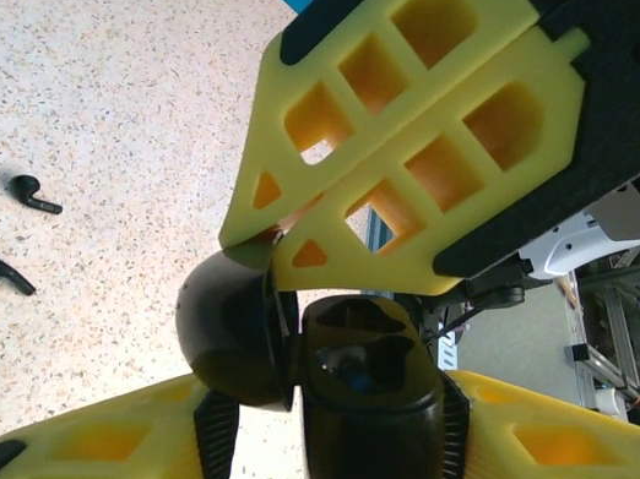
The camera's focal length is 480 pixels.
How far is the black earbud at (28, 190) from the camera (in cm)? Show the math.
Real span ≈ 2.6 cm
Endpoints: (17, 177), (47, 212)
Span in pixels = sqrt((47 - 17)^2 + (212 - 177)^2) = 46 px
Depth = focal length * real span / span in pixels = 480 * 2.6 / 46 = 27.1 cm
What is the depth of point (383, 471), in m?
0.061
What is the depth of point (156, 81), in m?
0.386
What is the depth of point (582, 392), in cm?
82.1
